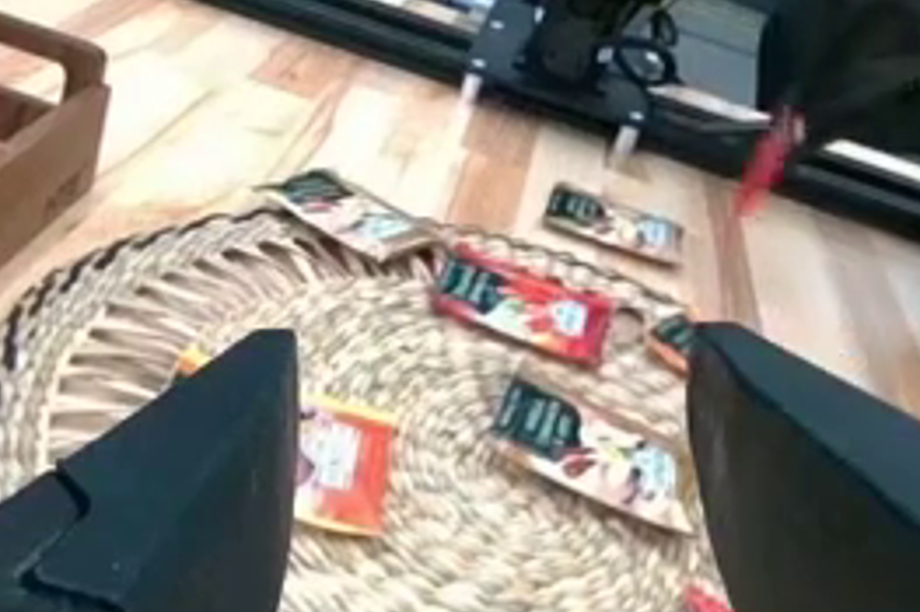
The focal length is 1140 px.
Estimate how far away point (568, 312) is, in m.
0.493
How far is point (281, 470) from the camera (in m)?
0.096
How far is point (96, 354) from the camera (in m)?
0.383
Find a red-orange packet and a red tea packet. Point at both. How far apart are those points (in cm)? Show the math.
Red-orange packet: pixel (348, 431), depth ≈ 37.4 cm
Red tea packet: pixel (505, 299), depth ≈ 48.8 cm
Gap across the image ≈ 7.0 cm
Depth gap = 48.8 - 37.4 = 11.4 cm
Distance = √(gap across the image² + depth gap²) = √(7.0² + 11.4²) = 13.4 cm
